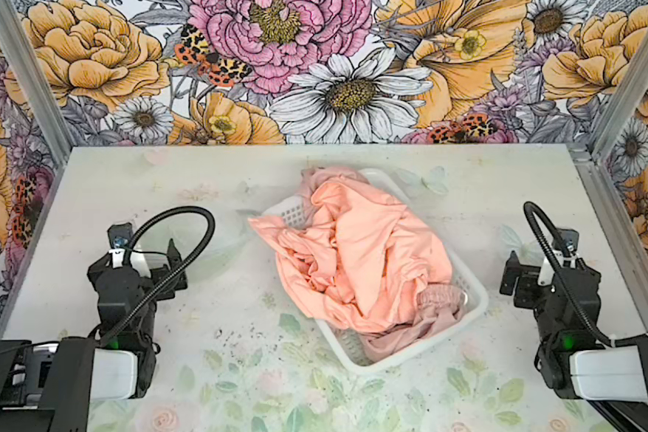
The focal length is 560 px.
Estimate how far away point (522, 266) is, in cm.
87.2
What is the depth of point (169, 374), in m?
0.92
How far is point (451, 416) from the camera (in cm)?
87.3
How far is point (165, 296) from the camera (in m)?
0.87
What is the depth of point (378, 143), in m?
1.28
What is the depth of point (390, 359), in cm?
82.5
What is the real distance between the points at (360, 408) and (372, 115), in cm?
61.3
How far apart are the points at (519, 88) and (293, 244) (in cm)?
60.8
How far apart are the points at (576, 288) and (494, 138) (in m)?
0.61
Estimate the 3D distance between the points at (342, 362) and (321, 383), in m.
0.11
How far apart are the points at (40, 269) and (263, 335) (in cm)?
44.9
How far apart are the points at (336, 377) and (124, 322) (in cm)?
37.5
